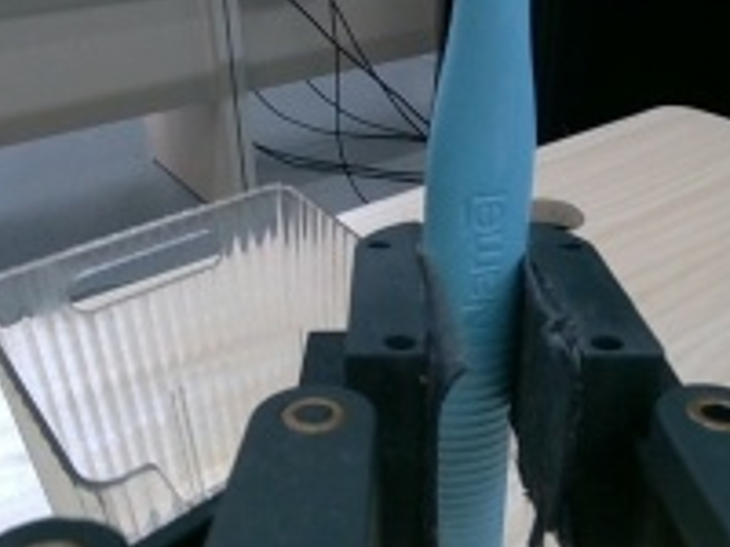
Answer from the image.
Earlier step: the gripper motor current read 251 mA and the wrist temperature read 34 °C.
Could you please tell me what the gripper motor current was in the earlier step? The gripper motor current was 251 mA.
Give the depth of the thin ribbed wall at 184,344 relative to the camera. 0.28 m
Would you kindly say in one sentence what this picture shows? A dark gripper is holding a light blue, toothbrush-like handle beside a clear ribbed bin and a pale wood-grain table.
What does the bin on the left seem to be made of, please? Clear plastic
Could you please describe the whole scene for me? A dark gripper holds a light blue handle, which looks like a toothbrush's, upright between its jaws. To the left is a clear, ribbed bin, and a pale wood-grain tabletop extends to the right. Thin black cables hang in the background.
